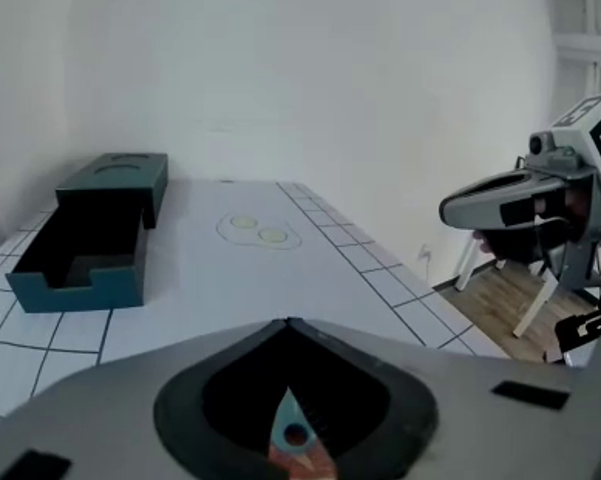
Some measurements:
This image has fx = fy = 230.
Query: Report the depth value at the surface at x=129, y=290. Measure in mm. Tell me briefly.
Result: The surface at x=129, y=290 appears at a camera distance of 187 millimetres.
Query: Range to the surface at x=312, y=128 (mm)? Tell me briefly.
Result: The range from the camera to the surface at x=312, y=128 is 577 millimetres.
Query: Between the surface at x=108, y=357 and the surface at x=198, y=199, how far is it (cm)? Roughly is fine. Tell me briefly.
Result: The Euclidean distance from the surface at x=198, y=199 to the surface at x=108, y=357 measures 34 centimetres.
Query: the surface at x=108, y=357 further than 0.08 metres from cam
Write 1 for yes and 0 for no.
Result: 1
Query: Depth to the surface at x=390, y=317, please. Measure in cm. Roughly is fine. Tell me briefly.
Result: The z-distance from the camera to the surface at x=390, y=317 is 26 centimetres.
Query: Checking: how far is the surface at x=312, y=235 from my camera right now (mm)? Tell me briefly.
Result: The surface at x=312, y=235 appears at a camera distance of 399 millimetres.
